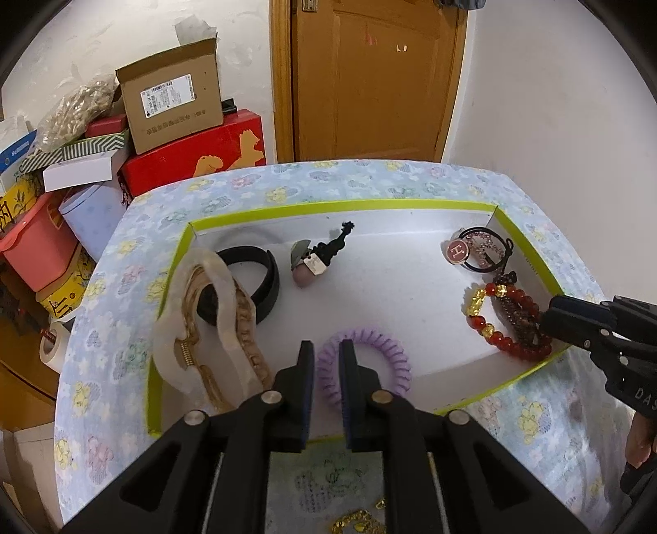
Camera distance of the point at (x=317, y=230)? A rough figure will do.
196 millimeters

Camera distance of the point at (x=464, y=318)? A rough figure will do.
158 millimeters

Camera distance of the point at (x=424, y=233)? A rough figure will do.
211 millimeters

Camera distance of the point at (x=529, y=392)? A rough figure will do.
120 millimeters

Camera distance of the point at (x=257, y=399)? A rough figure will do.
78 millimeters

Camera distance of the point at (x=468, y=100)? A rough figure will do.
907 millimeters

